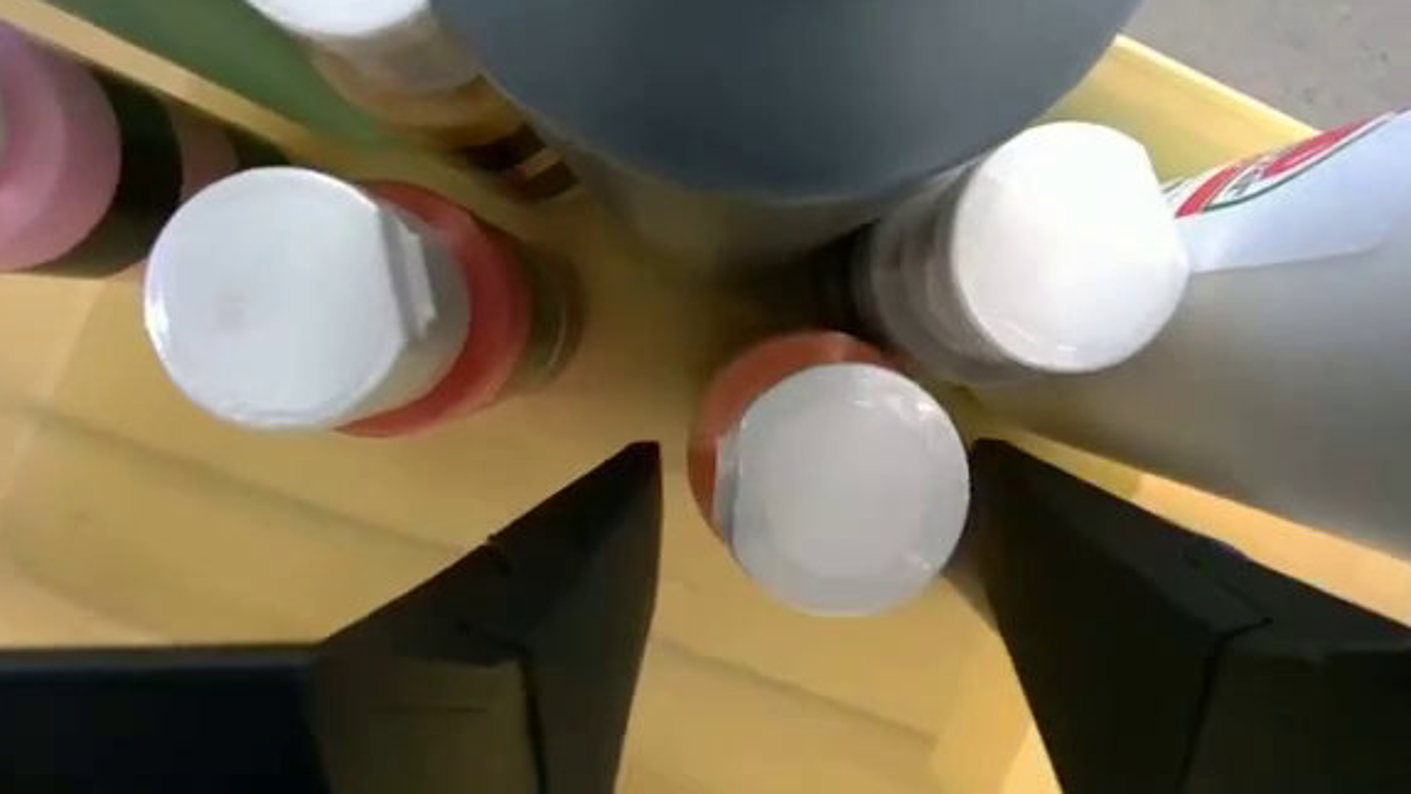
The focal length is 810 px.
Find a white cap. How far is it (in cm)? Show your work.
Position in the image: (837, 487)
Edges: (716, 490), (967, 490)
Apparent size = 967 - 716 = 251 px
Real size ≈ 2.6 cm
Depth = focal length × real size / apparent size = 810 × 2.6 / 251 = 8.4 cm
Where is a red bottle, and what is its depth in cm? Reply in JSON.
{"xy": [298, 306], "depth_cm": 7.8}
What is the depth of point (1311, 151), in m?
0.09
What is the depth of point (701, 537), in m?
0.18
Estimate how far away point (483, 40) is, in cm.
5.0
